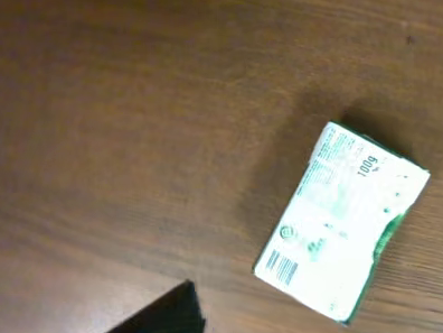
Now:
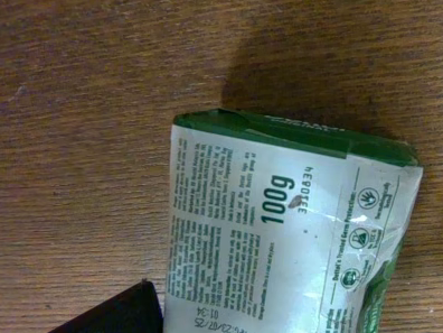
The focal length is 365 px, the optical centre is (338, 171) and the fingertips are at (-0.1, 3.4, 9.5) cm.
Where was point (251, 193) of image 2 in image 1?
[357, 160]
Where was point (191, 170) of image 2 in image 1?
[333, 143]
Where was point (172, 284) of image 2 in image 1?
[302, 190]
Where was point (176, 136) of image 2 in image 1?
[330, 126]
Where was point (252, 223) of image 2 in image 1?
[352, 173]
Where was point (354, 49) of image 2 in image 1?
[409, 119]
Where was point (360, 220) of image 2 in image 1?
[399, 186]
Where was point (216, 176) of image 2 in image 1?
[344, 148]
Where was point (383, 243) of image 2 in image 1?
[404, 201]
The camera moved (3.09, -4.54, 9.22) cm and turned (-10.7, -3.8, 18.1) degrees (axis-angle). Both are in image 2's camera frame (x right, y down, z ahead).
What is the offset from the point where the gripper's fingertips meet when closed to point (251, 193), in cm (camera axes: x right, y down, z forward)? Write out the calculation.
Same point in image 1: (357, 160)
Lens distortion: small
Without the rotation = (357, 160) rotated by (10.7, 3.8, -18.1) degrees = (366, 82)
Disparity in x = 366 - 251 = 115 px
Pixels from centre = 366 - 338 = 28 px
Depth = (focal length * move right - pixels from centre * move ahead) / disparity = (365 * 3.09 - 28 * 9.22) / 115 = (1127.85 - 258.16) / 115 = 869.69 / 115 = 7.6 cm
Right of the camera = (x - centre x) * depth / focal length = (251 - 338) * 7.6 / 365 = -1.8 cm
Down from the camera = (y - centre y) * depth / focal length = (193 - 171) * 7.6 / 365 = 0.5 cm
From the fingertips = (right, down, depth) - fingertips = (-1.8, 0.5, 7.6) - (-0.1, 3.4, 9.5) = (-1.7, -2.9, -1.9) cm
Is that point where the fingertips would close? no
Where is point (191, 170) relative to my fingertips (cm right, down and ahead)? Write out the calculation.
Same point in image 1: (333, 143)
Lens distortion: small
Without the rotation = (333, 143) rotated by (10.7, 3.8, -18.1) degrees = (337, 73)
Disparity in x = 337 - 191 = 146 px
Pixels from centre = 337 - 338 = -1 px
Depth = (focal length * move right - pixels from centre * move ahead) / disparity = (365 * 3.09 - (-1) * 9.22) / 146 = (1127.85 - (-9.22)) / 146 = 1137.07 / 146 = 7.8 cm
Right of the camera = (x - centre x) * depth / focal length = (191 - 338) * 7.8 / 365 = -3.1 cm
Down from the camera = (y - centre y) * depth / focal length = (170 - 171) * 7.8 / 365 = 0.0 cm
From the fingertips = (right, down, depth) - fingertips = (-3.1, 0.0, 7.8) - (-0.1, 3.4, 9.5) = (-3.0, -3.4, -1.7) cm
Is that point where the fingertips would close? no
